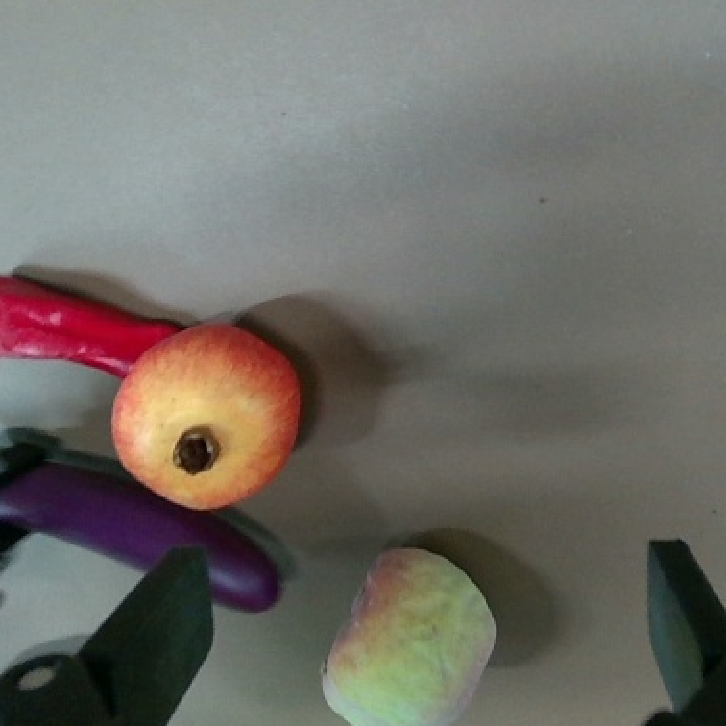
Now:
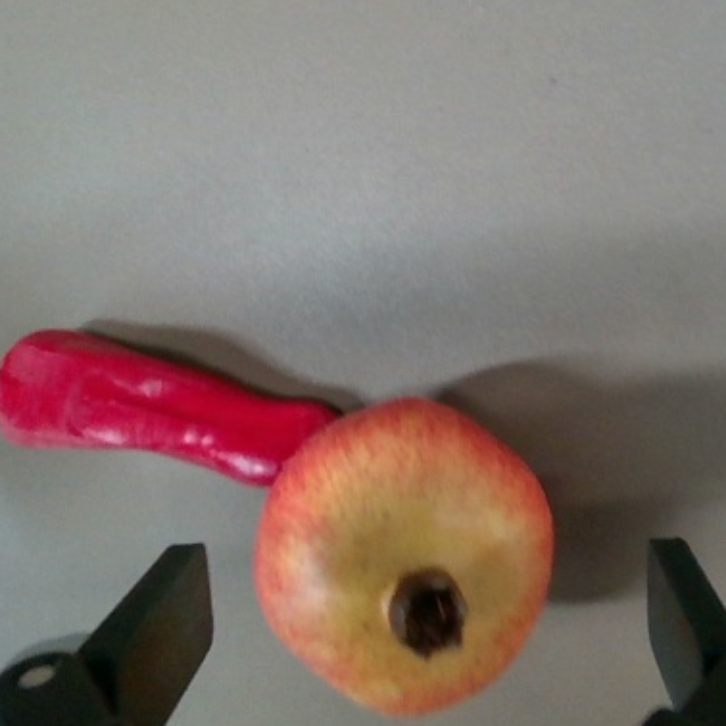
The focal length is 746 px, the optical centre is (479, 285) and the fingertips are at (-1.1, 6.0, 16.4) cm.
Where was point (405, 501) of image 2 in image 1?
[185, 390]
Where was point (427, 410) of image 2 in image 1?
[209, 334]
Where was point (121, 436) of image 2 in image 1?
[38, 350]
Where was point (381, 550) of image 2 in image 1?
[170, 418]
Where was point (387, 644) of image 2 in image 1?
[177, 469]
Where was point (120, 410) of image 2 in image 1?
[35, 333]
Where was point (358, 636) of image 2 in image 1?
[162, 465]
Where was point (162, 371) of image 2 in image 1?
[62, 306]
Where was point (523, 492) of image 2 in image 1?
[266, 382]
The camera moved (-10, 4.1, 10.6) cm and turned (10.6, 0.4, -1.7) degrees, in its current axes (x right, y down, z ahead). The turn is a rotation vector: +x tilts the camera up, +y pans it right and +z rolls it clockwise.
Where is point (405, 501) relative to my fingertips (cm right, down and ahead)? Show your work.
In image 1: (185, 390)
Lens distortion: small
Corrected for the turn = (185, 390) rotated by (-10.6, -0.4, 1.7) degrees = (161, 527)
Parallax in x = 161 − 405 = -244 px
Pixels from centre = 161 − 479 = -318 px
Depth = (focal length × move right − pixels from centre × move ahead) / parallax = (746 × (-10) − (-318) × 10.6) / (-244) = (-7460 − (-3370.8)) / (-244) = -4089.2 / (-244) = 16.8 cm
Right of the camera = (x − centre x) × depth / focal length = (405 − 479) × 16.8 / 746 = -1.7 cm
Down from the camera = (y − centre y) × depth / focal length = (501 − 285) × 16.8 / 746 = 4.9 cm
From the fingertips = (right, down, depth) − fingertips = (-1.7, 4.9, 16.8) − (-1.1, 6.0, 16.4) = (-0.6, -1.1, 0.4) cm
Is that point where the fingertips would close? maybe
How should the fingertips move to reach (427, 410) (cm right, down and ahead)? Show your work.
In image 1: (209, 334)
Lens distortion: small
Corrected for the turn = (209, 334) rotated by (-10.6, -0.4, 1.7) degrees = (192, 468)
Parallax in x = 192 − 427 = -235 px
Pixels from centre = 192 − 479 = -287 px
Depth = (focal length × move right − pixels from centre × move ahead) / parallax = (746 × (-10) − (-287) × 10.6) / (-235) = (-7460 − (-3042.2)) / (-235) = -4417.8 / (-235) = 18.8 cm
Right of the camera = (x − centre x) × depth / focal length = (427 − 479) × 18.8 / 746 = -1.3 cm
Down from the camera = (y − centre y) × depth / focal length = (410 − 285) × 18.8 / 746 = 3.2 cm
From the fingertips = (right, down, depth) − fingertips = (-1.3, 3.2, 18.8) − (-1.1, 6.0, 16.4) = (-0.2, -2.8, 2.4) cm
Is that point where the fingertips would close? no
